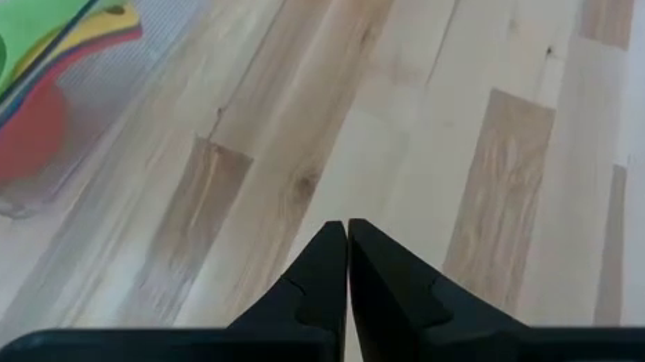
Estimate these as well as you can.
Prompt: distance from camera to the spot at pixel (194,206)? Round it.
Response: 0.27 m.

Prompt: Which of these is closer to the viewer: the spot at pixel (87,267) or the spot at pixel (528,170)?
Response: The spot at pixel (87,267).

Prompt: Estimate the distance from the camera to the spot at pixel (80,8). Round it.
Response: 0.23 m.

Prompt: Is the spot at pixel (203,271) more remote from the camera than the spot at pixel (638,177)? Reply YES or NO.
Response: NO.

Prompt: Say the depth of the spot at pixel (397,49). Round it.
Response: 0.32 m.

